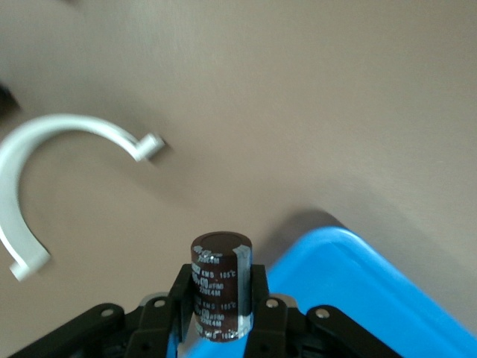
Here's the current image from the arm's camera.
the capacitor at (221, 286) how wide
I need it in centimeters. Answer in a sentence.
Side to side, the width of the capacitor at (221, 286) is about 2.6 cm.
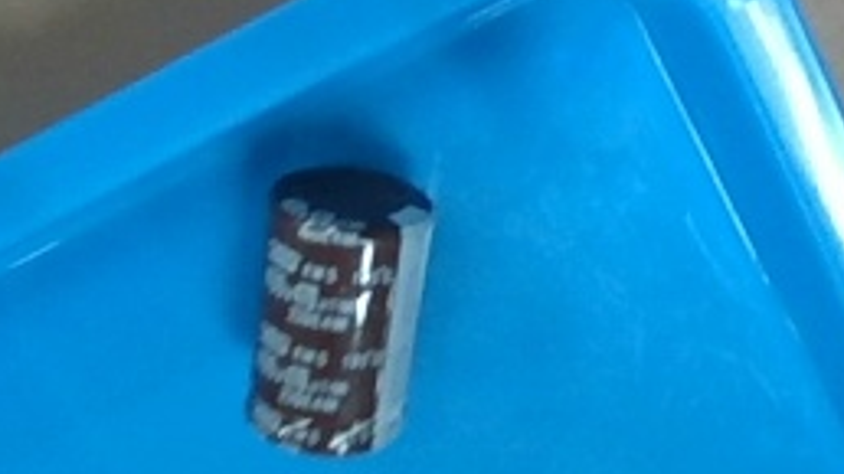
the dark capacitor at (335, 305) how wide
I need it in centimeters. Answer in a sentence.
Side to side, the width of the dark capacitor at (335, 305) is about 2.7 cm.
